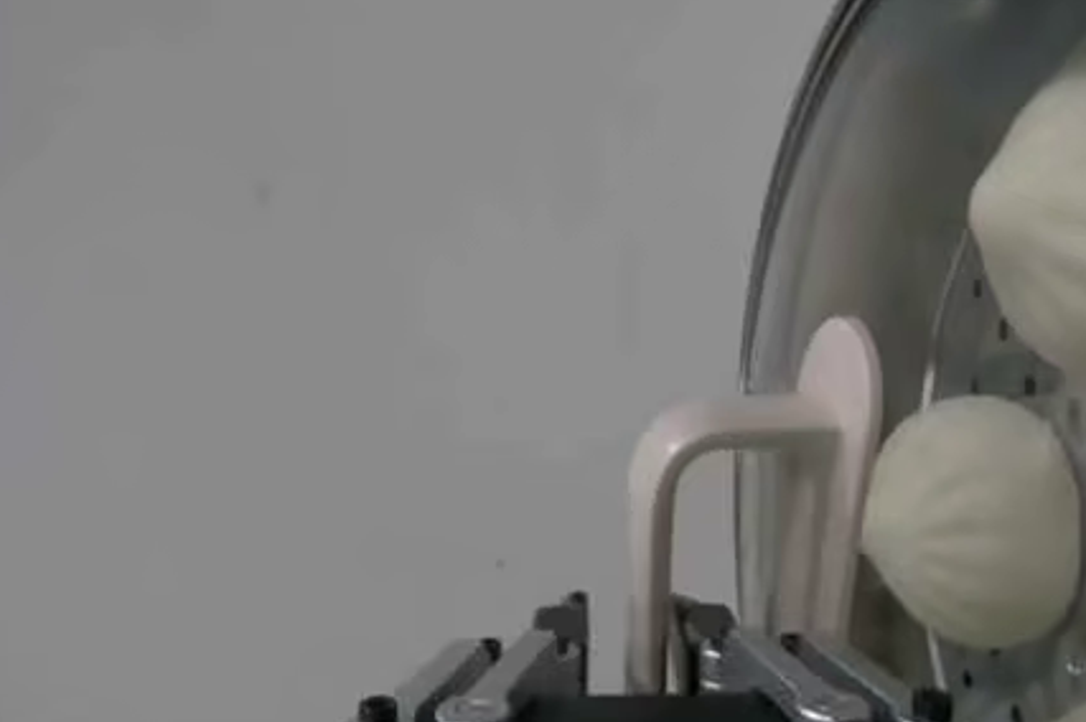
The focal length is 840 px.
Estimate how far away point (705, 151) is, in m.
0.516
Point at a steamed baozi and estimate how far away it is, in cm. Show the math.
Position in the image: (970, 542)
Endpoints: (971, 397), (971, 644)
Size in the image = 644 - 397 = 247 px
Actual size ~ 7.5 cm
Depth = focal length * actual size / size in the image = 840 * 7.5 / 247 = 25.5 cm
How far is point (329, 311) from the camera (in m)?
0.504
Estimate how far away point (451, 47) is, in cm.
49.6
